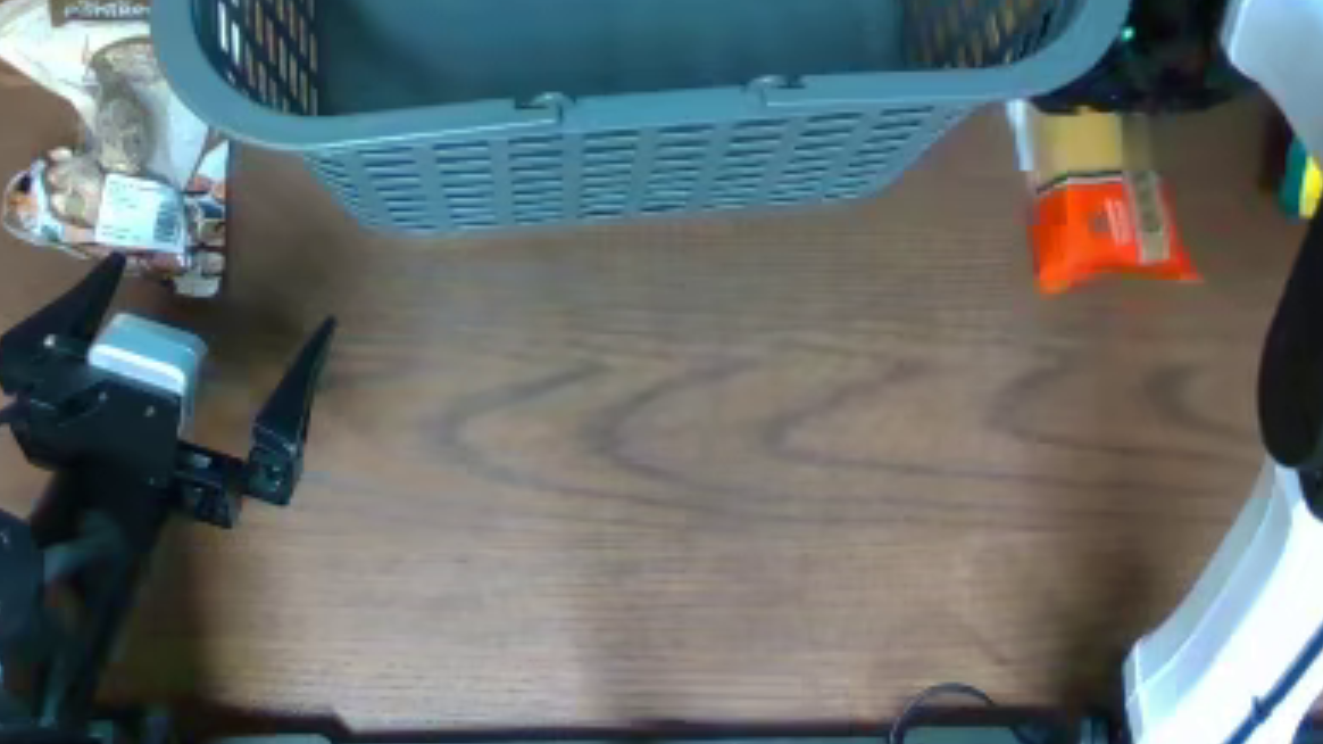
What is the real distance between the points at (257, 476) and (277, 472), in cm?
1.6
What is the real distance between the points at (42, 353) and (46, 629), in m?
0.142
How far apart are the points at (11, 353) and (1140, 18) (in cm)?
58.5
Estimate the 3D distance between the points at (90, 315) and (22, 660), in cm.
20.0
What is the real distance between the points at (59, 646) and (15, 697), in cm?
3.8
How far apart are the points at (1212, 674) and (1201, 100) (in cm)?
36.1
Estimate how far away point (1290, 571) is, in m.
0.577
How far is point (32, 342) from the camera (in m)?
0.692
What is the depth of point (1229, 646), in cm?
61.8
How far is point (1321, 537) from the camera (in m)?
0.558
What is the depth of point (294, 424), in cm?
69.8
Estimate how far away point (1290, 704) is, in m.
0.634
